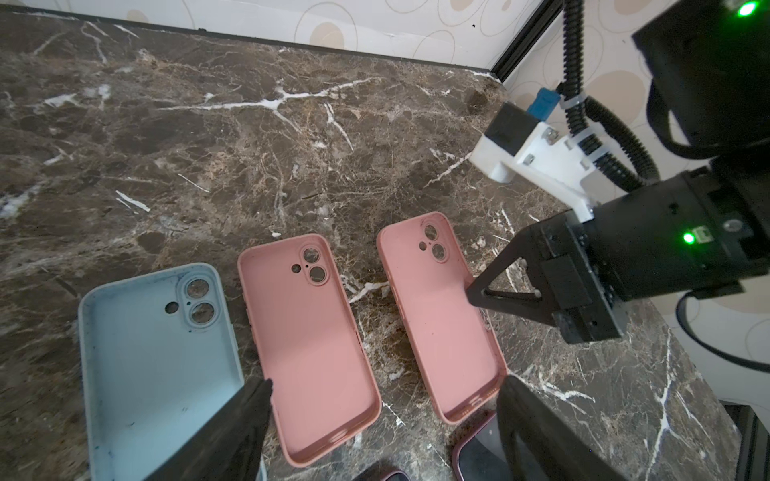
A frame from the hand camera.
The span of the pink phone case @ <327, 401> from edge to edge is 8 centimetres.
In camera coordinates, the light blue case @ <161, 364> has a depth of 17 centimetres.
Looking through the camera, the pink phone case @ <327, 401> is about 20 centimetres away.
